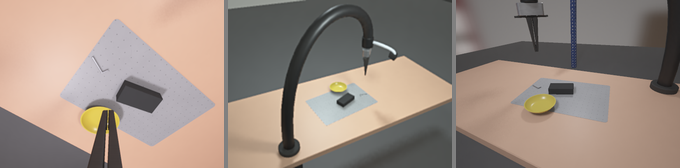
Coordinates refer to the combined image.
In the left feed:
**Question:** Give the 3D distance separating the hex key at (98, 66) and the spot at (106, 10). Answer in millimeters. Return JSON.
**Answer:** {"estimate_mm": 105}

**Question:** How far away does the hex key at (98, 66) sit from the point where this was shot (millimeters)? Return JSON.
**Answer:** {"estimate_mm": 291}

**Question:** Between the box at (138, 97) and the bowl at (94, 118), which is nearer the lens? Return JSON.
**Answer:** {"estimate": "box"}

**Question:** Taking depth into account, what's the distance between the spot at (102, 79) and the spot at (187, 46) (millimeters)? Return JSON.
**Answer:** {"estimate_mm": 186}

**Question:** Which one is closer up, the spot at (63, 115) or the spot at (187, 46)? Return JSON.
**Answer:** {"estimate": "spot at (187, 46)"}

